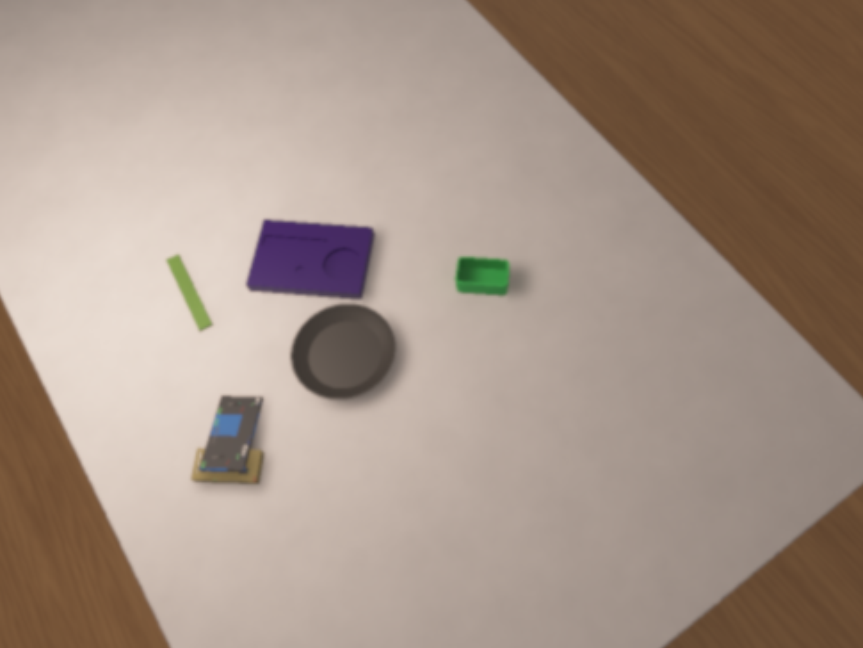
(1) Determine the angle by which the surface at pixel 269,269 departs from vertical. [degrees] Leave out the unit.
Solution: 90
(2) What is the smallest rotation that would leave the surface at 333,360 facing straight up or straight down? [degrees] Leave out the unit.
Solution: 0
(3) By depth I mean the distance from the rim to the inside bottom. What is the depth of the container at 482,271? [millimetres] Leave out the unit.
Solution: 24
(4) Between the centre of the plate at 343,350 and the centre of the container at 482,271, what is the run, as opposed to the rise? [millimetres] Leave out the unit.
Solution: 207
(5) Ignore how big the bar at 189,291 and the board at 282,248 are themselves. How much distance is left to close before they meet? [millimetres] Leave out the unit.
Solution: 61
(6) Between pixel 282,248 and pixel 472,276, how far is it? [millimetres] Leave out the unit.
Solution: 262
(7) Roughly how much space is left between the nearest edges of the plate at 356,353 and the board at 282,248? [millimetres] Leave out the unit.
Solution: 13
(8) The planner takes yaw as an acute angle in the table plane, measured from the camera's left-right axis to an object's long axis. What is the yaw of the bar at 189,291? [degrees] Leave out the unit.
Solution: 61
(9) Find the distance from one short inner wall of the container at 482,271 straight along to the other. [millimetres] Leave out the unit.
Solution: 64
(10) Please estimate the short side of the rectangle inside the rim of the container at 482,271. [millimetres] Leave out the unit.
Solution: 36
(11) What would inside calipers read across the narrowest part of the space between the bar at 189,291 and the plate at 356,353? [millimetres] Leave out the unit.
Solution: 118
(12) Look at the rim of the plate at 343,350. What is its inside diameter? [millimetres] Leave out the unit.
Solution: 130
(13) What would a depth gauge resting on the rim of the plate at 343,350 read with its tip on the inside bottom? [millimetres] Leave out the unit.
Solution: 13
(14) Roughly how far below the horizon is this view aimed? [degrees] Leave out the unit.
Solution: 63
